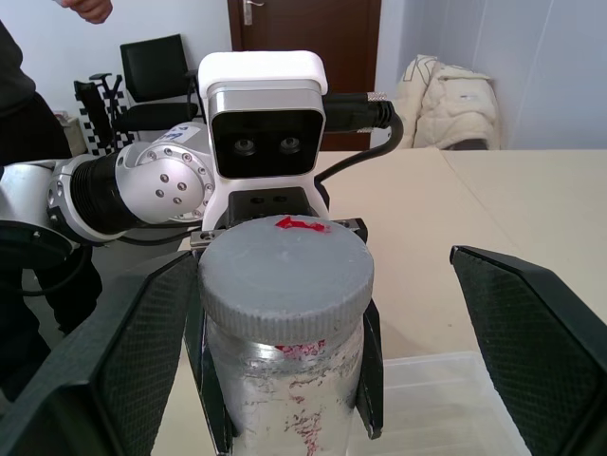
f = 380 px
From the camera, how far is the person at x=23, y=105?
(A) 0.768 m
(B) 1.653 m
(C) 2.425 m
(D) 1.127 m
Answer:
A
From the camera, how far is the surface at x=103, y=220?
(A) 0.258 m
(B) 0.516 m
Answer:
A
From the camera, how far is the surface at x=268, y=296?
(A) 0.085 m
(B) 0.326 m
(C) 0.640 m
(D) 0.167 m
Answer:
A
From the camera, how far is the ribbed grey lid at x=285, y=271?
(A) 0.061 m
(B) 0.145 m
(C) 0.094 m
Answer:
C
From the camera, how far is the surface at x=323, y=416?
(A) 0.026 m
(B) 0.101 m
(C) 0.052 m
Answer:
B
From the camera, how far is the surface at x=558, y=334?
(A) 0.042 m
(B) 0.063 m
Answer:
B
